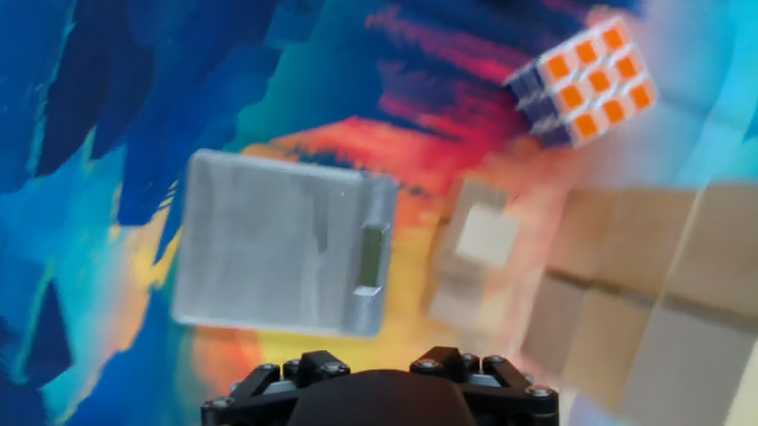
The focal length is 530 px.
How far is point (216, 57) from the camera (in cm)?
32.9
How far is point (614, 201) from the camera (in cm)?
31.2
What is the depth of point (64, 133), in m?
0.32
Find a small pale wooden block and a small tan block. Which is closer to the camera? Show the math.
Small pale wooden block: at (588, 323), depth ≈ 30.1 cm
Small tan block: at (714, 276), depth ≈ 22.4 cm
Comparison: 22.4 < 30.1
Closer: small tan block
